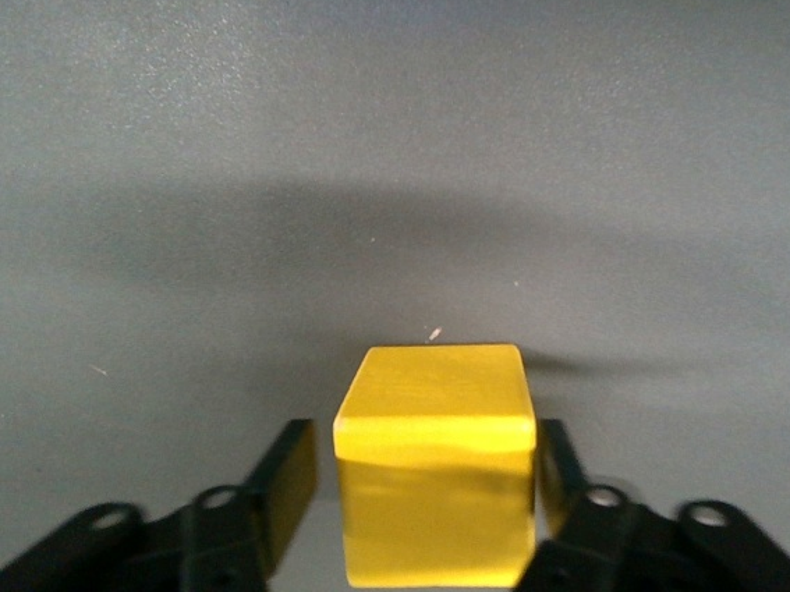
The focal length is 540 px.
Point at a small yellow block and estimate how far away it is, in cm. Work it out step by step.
Location: (435, 424)
Endpoints: (339, 465), (532, 465)
Size in pixels = 532 − 339 = 193 px
True size ≈ 4.7 cm
Distance from the camera = focal length × true size ÷ size in pixels = 540 × 4.7 ÷ 193 = 13.2 cm
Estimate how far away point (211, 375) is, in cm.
18.2
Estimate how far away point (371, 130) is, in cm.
16.4
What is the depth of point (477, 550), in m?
0.136
